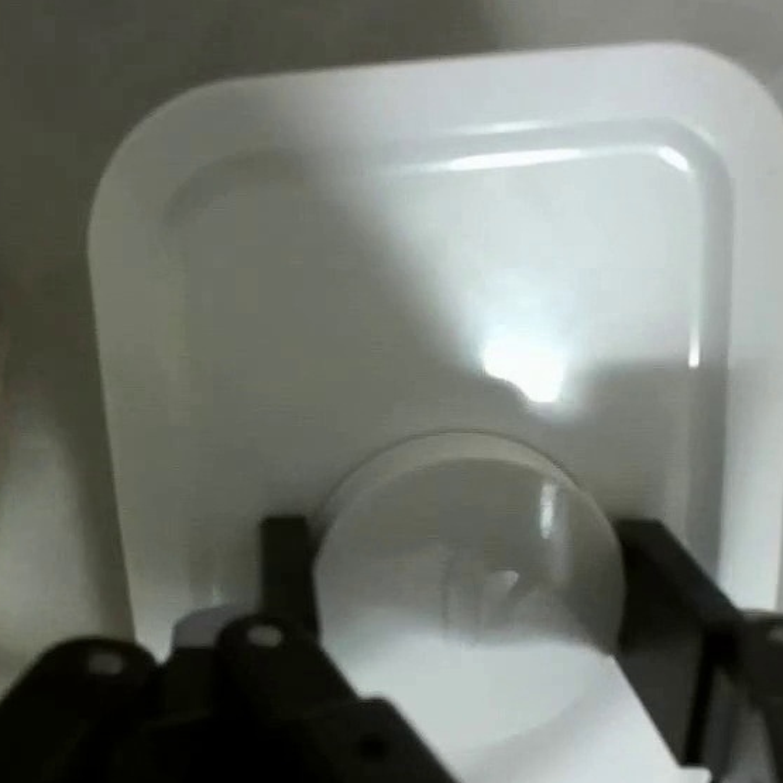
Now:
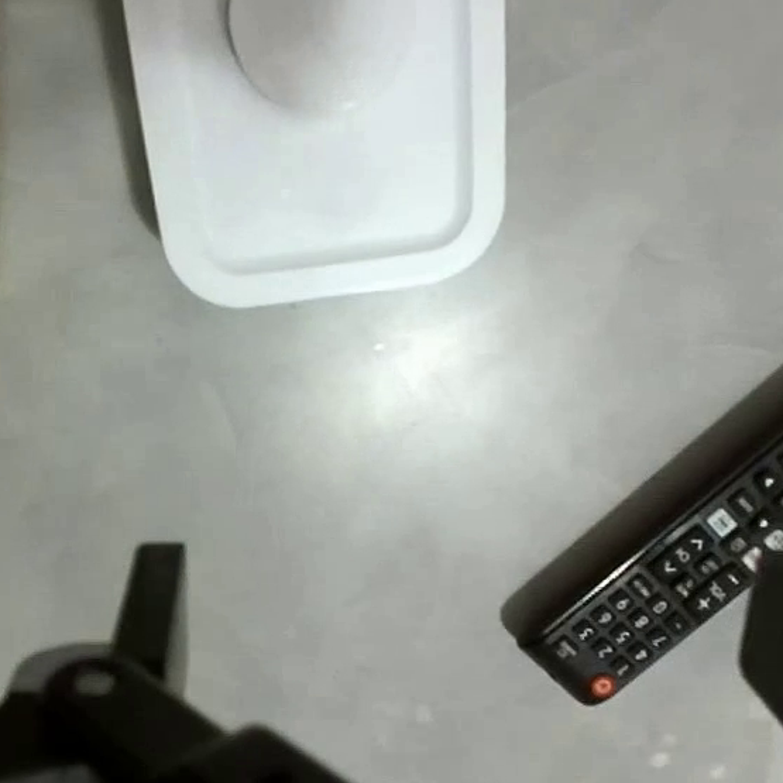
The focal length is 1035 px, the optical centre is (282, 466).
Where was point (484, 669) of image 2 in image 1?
out of view
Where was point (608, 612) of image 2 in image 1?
out of view
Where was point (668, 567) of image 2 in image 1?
out of view
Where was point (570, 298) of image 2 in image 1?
out of view
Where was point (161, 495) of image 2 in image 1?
out of view
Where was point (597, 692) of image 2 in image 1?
out of view
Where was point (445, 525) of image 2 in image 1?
out of view
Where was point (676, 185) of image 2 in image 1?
out of view
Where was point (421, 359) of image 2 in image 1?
out of view
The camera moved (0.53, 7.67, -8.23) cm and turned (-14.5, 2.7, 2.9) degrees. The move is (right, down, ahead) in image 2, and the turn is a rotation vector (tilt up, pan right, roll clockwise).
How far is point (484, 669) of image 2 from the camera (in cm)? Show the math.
In image 1: out of view, so can't triangulate
Depth by eye: about 42.2 cm
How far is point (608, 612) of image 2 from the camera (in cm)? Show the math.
In image 1: out of view, so can't triangulate
Depth by eye: about 38.5 cm
